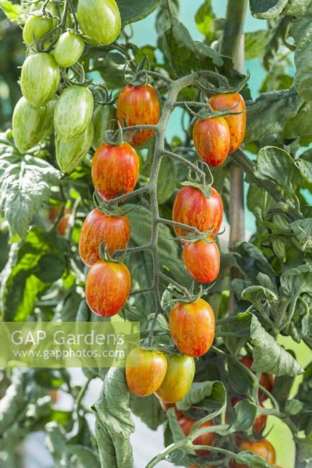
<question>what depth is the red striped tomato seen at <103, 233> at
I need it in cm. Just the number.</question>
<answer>64.4</answer>
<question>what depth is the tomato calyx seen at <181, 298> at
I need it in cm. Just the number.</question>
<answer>64.7</answer>
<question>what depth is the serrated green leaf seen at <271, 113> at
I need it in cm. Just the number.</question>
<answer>74.8</answer>
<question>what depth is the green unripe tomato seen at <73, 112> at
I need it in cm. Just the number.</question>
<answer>64.5</answer>
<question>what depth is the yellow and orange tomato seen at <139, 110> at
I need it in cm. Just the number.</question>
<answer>68.8</answer>
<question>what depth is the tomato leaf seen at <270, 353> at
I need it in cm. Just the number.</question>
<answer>68.8</answer>
